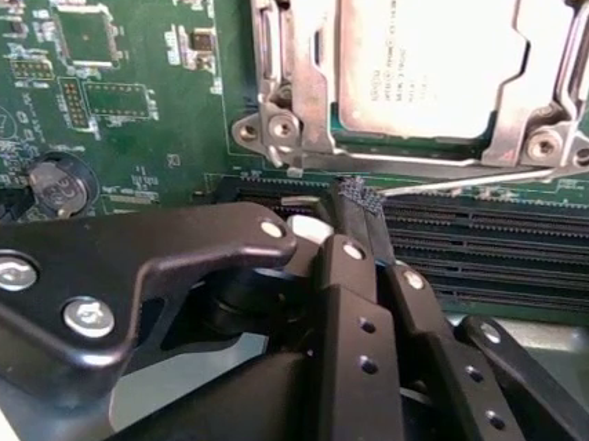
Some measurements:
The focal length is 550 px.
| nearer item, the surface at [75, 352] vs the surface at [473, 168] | the surface at [75, 352] |
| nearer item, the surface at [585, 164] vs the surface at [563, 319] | the surface at [585, 164] |
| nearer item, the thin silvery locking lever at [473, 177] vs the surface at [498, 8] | the surface at [498, 8] |
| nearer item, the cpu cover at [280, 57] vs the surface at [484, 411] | the surface at [484, 411] |
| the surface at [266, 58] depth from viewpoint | 14.4 cm |
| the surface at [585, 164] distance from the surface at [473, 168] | 2.9 cm |
